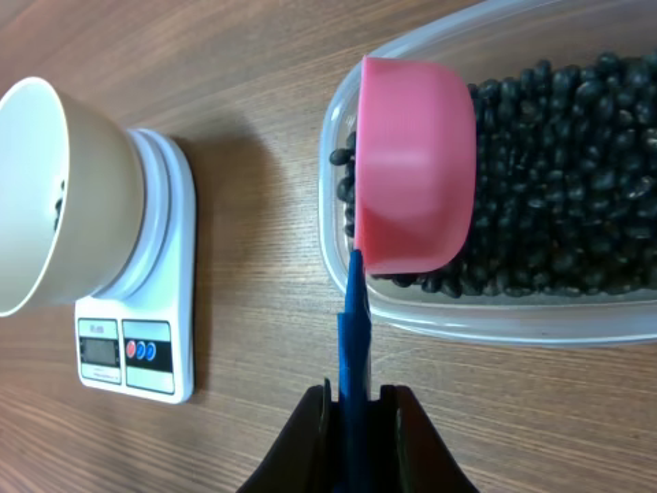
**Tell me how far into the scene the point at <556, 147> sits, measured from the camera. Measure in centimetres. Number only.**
17.8

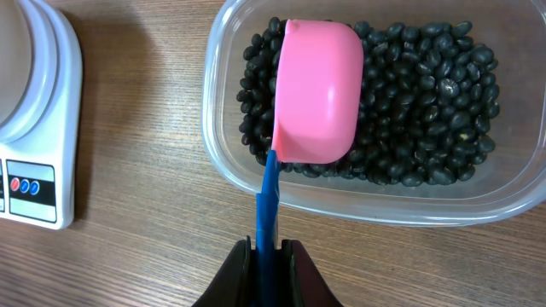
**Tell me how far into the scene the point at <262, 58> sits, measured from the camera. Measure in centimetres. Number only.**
16.2

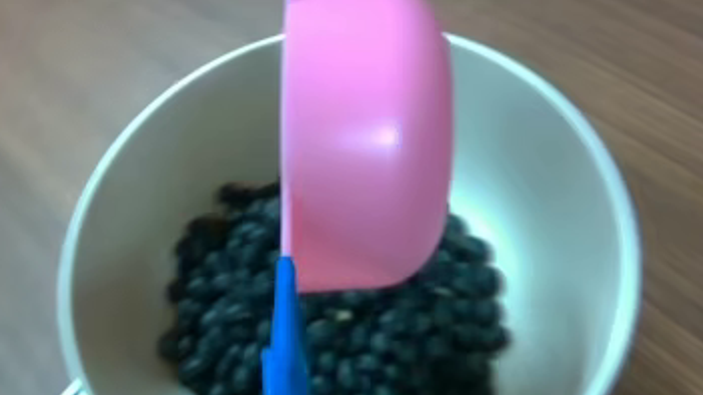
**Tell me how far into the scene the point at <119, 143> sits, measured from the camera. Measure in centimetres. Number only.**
21.9

